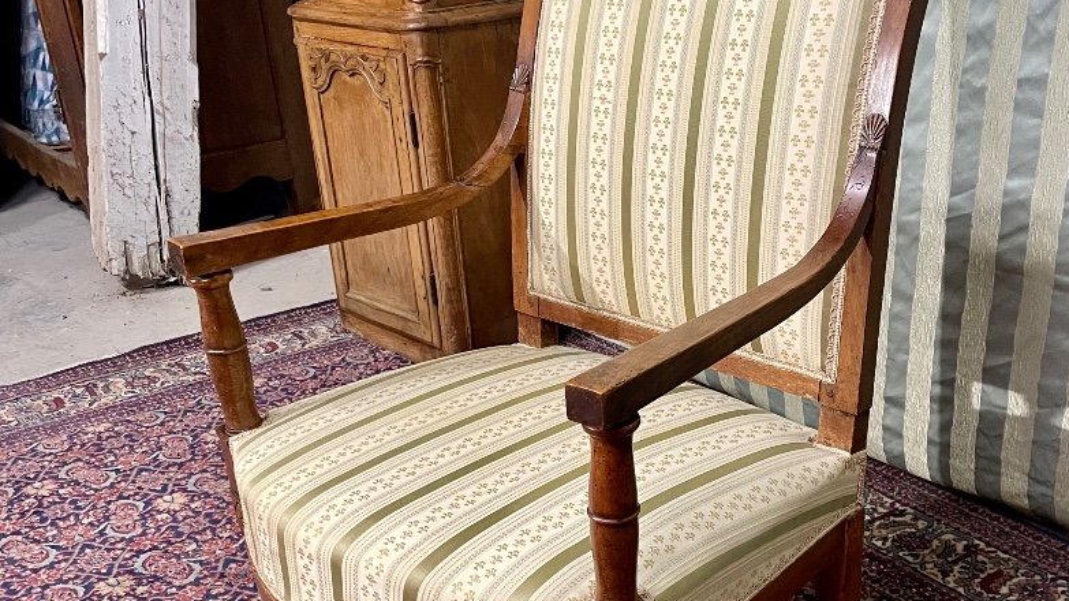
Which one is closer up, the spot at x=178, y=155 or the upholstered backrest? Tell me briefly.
That's the upholstered backrest.
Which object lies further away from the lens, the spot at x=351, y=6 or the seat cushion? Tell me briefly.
The spot at x=351, y=6 is more distant.
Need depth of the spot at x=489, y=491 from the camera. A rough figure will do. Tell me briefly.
5 ft.
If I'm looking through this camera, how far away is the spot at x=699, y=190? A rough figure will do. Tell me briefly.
About 6 ft from the camera.
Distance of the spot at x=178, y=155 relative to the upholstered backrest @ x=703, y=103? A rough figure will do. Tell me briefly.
It comes to 7 ft.
